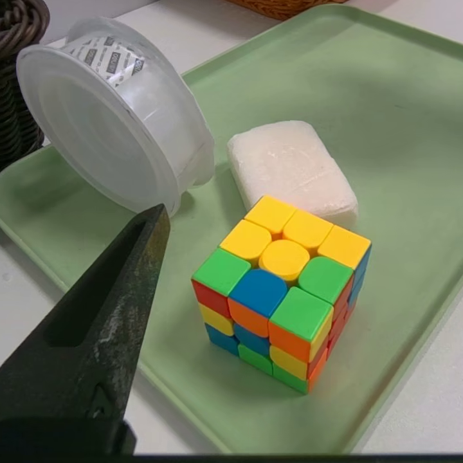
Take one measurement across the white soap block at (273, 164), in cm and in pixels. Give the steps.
True size ≈ 7.3 cm
Endpoints: (229, 155), (346, 179)
Apparent size = sqrt((346 - 229)^2 + (179 - 155)^2) = 119 px
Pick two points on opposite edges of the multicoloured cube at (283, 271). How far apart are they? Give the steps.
True size ≈ 7.4 cm
Endpoints: (239, 357), (313, 216)
Apparent size = sqrt((313 - 239)^2 + (357 - 216)^2) = 159 px
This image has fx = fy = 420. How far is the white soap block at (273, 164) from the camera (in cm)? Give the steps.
Depth = focal length * true size / apparent size = 420 * 7.3 / 119 = 25.8 cm
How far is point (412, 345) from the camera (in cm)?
20.5
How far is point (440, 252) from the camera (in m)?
0.24
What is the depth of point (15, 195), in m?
0.27
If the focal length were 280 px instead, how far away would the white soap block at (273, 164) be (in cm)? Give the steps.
Depth = focal length * true size / apparent size = 280 * 7.3 / 119 = 17.2 cm
